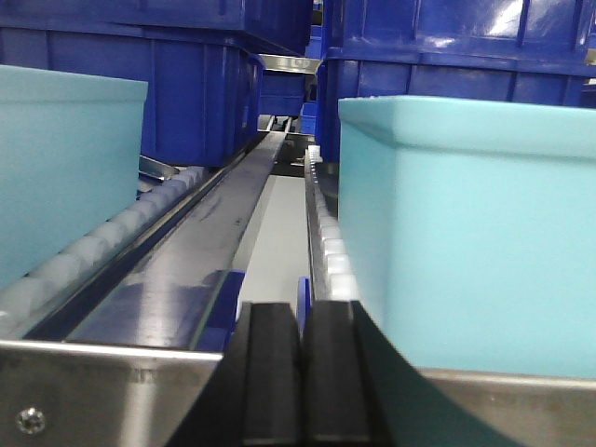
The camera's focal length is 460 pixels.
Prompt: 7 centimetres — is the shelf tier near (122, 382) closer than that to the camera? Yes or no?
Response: No.

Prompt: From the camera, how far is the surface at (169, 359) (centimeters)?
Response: ~18.6 centimetres.

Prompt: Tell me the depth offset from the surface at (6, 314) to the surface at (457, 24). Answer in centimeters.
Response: ~36.8 centimetres.

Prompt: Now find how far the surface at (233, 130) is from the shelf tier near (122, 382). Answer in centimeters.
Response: ~51.0 centimetres.

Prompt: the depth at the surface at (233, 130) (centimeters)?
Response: ~65.9 centimetres.

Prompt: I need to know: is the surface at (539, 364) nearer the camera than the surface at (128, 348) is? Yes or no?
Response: No.

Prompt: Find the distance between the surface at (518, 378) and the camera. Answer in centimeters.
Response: ~19.7 centimetres.

